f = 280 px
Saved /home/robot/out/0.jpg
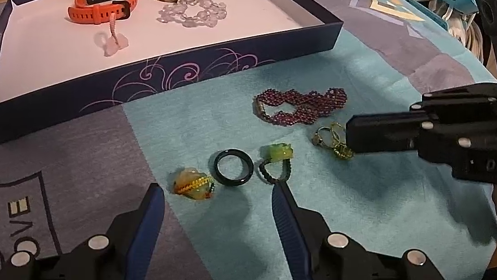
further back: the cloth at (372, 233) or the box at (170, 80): the box
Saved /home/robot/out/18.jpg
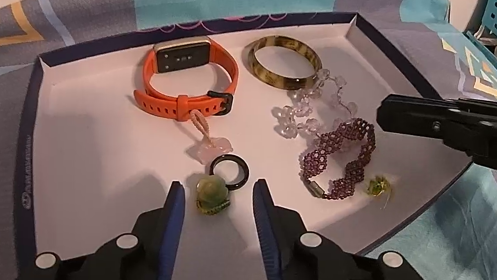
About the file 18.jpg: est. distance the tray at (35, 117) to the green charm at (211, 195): 5 in
